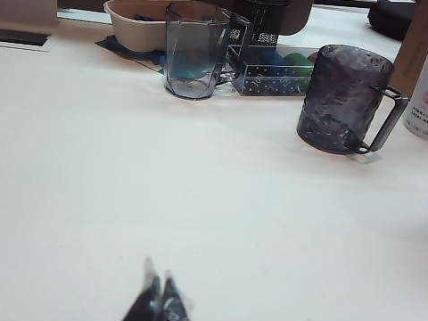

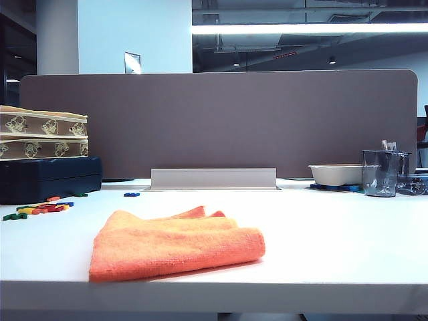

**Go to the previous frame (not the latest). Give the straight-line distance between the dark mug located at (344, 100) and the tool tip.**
34.8 cm

